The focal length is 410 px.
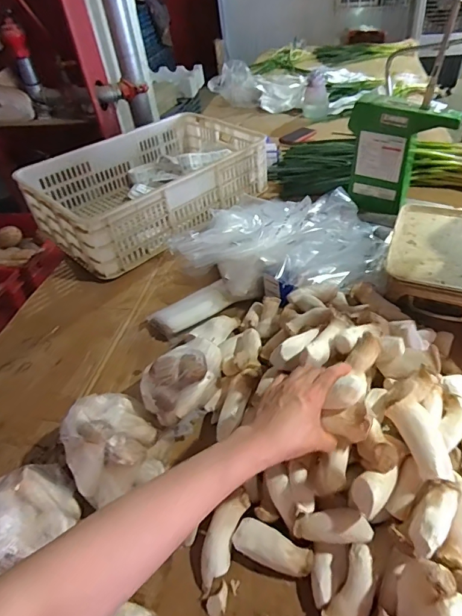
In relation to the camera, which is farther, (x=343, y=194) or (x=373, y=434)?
(x=343, y=194)

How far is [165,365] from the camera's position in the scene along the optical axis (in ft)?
2.032

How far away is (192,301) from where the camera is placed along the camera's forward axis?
33.59 inches

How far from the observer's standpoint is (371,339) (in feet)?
1.748

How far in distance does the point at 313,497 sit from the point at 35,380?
0.551 m

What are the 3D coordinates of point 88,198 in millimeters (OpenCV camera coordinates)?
(-426, -338, 1238)

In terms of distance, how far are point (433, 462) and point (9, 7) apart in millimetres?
2299

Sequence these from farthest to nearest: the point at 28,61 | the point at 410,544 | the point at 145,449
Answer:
the point at 28,61, the point at 145,449, the point at 410,544

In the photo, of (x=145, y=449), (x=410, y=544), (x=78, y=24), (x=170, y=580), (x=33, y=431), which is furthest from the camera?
(x=78, y=24)

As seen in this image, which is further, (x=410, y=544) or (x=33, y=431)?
(x=33, y=431)

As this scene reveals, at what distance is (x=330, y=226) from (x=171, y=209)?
1.283 feet

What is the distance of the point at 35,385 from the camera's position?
2.631ft

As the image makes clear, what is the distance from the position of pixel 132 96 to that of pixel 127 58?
0.172 m

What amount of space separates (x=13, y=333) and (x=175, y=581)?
1.886 ft

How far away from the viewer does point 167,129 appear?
52.01 inches

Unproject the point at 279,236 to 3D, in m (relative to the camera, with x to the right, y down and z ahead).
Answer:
(0.104, -0.153, 0.829)

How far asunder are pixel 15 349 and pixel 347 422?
2.213 feet

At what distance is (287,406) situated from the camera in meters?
0.476

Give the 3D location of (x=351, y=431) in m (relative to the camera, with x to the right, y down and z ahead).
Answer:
(0.143, 0.141, 0.487)

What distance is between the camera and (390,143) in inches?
35.62

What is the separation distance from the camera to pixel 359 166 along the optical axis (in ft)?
3.185

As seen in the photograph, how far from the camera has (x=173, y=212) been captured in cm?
100.6

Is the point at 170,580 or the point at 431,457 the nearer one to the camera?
the point at 431,457
